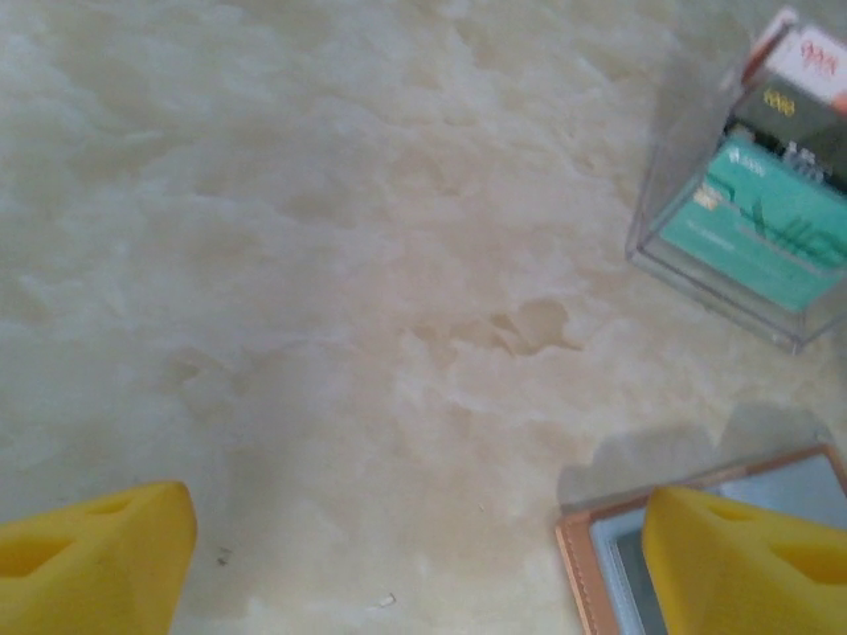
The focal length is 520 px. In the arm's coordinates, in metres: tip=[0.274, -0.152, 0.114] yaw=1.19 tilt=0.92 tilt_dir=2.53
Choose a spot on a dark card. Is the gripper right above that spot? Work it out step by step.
Dark card: pixel (794, 126)
Going straight down, the gripper lands at: (333, 535)
Offset right in the picture ≈ 0.198 m
Offset up in the picture ≈ 0.183 m
Picture right, in the arm's axes = (cos(yaw), sin(yaw)) = (cos(1.19), sin(1.19)) = (0.372, 0.928)
Picture up, in the arm's axes = (-sin(yaw), cos(yaw)) = (-0.928, 0.372)
Move = offset right × picture right + offset up × picture up = 0.198 × (0.372, 0.928) + 0.183 × (-0.928, 0.372) = (-0.096, 0.252) m
Target = tip + move = (0.274, -0.152) + (-0.096, 0.252) = (0.178, 0.100) m
Distance to move = √((-0.096)² + 0.252²) = 0.270 m
Lined up (within 0.02 m)? 0.270 ≥ 0.02, so no
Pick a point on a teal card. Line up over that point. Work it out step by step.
Teal card: pixel (761, 226)
Going straight down, the gripper lands at: (333, 535)
Offset right in the picture ≈ 0.191 m
Offset up in the picture ≈ 0.140 m
Picture right, in the arm's axes = (cos(yaw), sin(yaw)) = (cos(1.19), sin(1.19)) = (0.372, 0.928)
Picture up, in the arm's axes = (-sin(yaw), cos(yaw)) = (-0.928, 0.372)
Move = offset right × picture right + offset up × picture up = 0.191 × (0.372, 0.928) + 0.140 × (-0.928, 0.372) = (-0.059, 0.229) m
Target = tip + move = (0.274, -0.152) + (-0.059, 0.229) = (0.215, 0.077) m
Distance to move = √((-0.059)² + 0.229²) = 0.236 m
Lined up before moving (within 0.02 m)? 0.236 ≥ 0.02, so no
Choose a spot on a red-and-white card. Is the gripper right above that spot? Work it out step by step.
Red-and-white card: pixel (807, 60)
Going straight down, the gripper lands at: (333, 535)
Offset right in the picture ≈ 0.198 m
Offset up in the picture ≈ 0.210 m
Picture right, in the arm's axes = (cos(yaw), sin(yaw)) = (cos(1.19), sin(1.19)) = (0.372, 0.928)
Picture up, in the arm's axes = (-sin(yaw), cos(yaw)) = (-0.928, 0.372)
Move = offset right × picture right + offset up × picture up = 0.198 × (0.372, 0.928) + 0.210 × (-0.928, 0.372) = (-0.121, 0.262) m
Target = tip + move = (0.274, -0.152) + (-0.121, 0.262) = (0.153, 0.110) m
Distance to move = √((-0.121)² + 0.262²) = 0.289 m
Lined up (within 0.02 m)? 0.289 ≥ 0.02, so no
